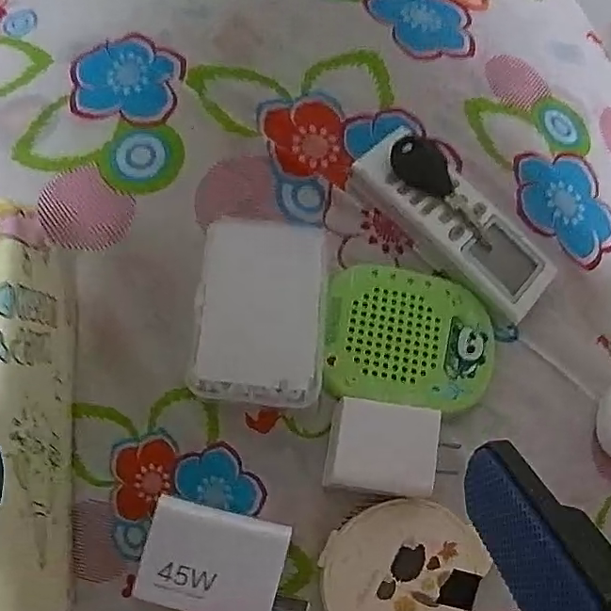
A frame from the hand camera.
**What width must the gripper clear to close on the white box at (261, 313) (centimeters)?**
5.5 cm

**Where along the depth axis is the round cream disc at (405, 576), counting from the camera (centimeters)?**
22.2 cm

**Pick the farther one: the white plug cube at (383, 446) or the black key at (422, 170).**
the black key

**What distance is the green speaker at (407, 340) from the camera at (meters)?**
0.271 m

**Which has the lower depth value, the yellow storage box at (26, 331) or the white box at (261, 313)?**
the yellow storage box

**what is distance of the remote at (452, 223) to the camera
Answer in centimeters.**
28.5 cm

